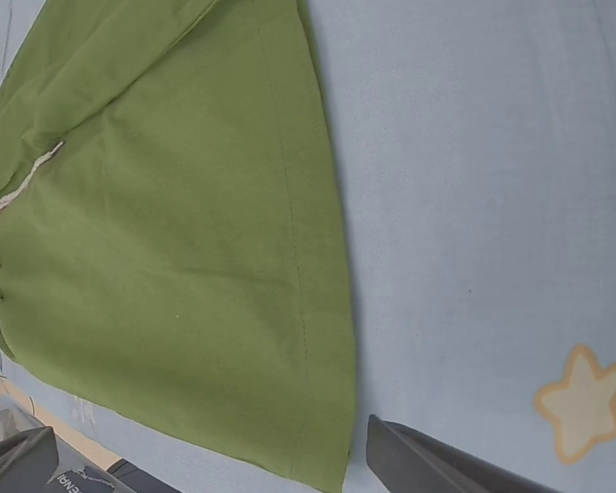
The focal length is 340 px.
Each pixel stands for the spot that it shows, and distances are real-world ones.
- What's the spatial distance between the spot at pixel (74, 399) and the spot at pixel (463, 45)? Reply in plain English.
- Around 366 mm, point to point.
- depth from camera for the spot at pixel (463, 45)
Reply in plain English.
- About 115 mm from the camera.
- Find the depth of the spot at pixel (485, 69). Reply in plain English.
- I'd say 112 mm.
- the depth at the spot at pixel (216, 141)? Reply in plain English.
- Somewhere near 164 mm.
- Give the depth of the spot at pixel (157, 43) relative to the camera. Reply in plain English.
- Estimated at 161 mm.
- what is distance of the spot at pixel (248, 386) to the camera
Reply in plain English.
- I'd estimate 148 mm.
